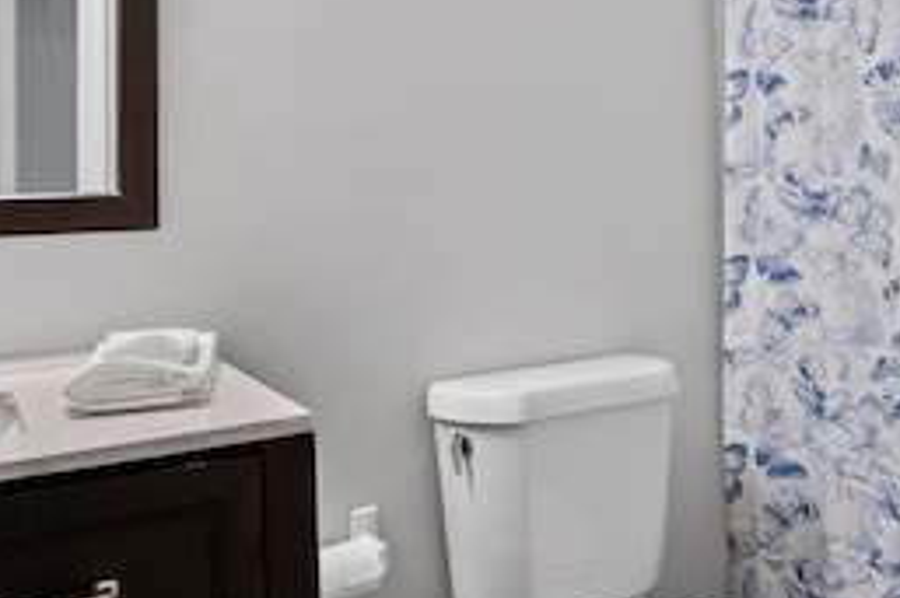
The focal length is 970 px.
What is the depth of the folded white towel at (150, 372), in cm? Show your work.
Opposite edges: (64, 387), (218, 371)
Physical size ≈ 18.3 cm
Size in the image = √((218 − 64)² + (387 − 371)²) = 155 px
Depth = focal length × physical size ÷ size in the image = 970 × 18.3 ÷ 155 = 114.5 cm
